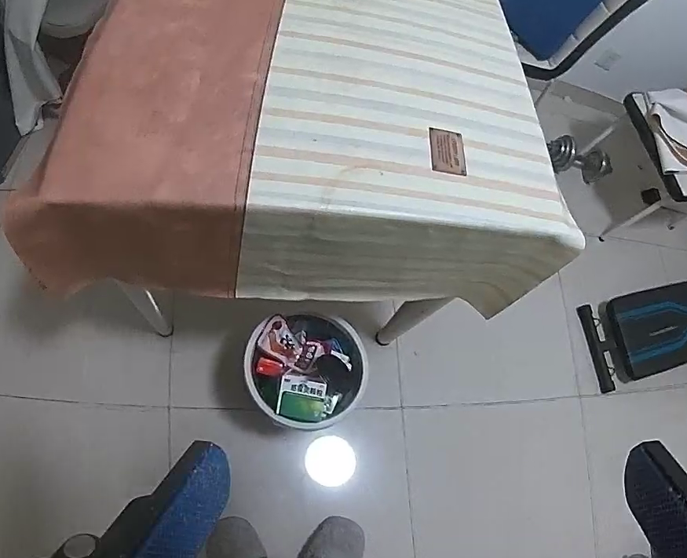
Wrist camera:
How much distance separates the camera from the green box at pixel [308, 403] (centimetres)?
90.8 centimetres.
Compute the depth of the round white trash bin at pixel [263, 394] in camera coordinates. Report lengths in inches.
35.9 inches.
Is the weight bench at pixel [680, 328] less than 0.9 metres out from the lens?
No.
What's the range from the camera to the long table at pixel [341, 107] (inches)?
24.2 inches.
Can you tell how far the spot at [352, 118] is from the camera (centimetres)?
61.2 centimetres.
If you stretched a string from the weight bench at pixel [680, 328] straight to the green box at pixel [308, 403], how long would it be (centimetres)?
134.6 centimetres.
